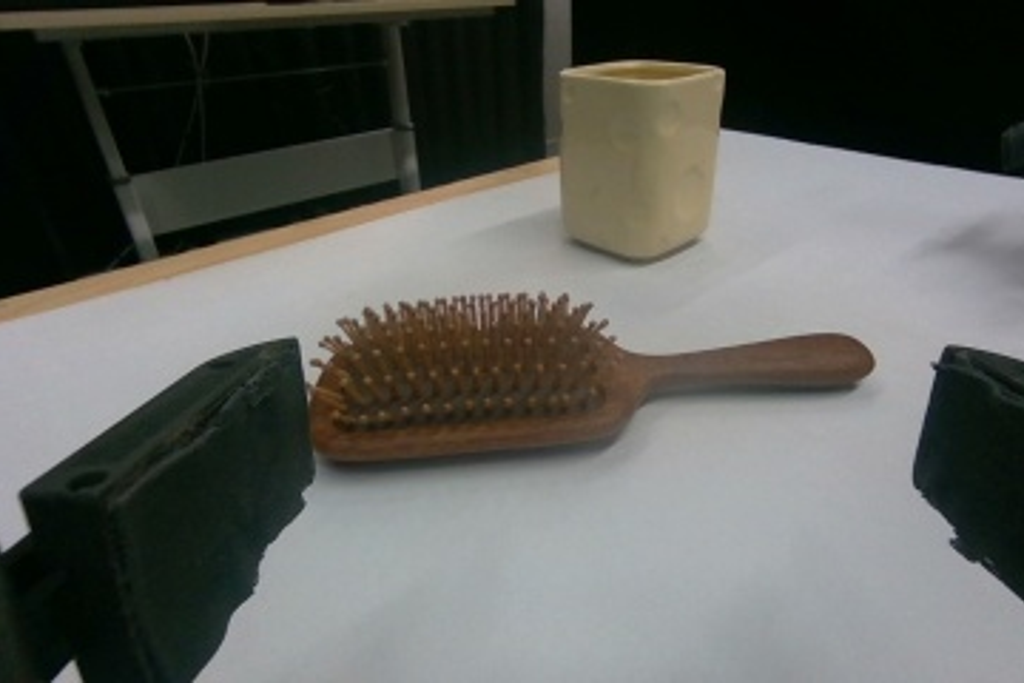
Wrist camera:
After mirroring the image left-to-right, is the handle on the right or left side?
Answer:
left
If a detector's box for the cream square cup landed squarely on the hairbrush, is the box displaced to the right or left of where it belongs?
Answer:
left
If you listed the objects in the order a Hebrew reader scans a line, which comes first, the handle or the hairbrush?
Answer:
the handle
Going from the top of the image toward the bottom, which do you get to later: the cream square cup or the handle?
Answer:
the handle
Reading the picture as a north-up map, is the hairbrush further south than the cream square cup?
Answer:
yes
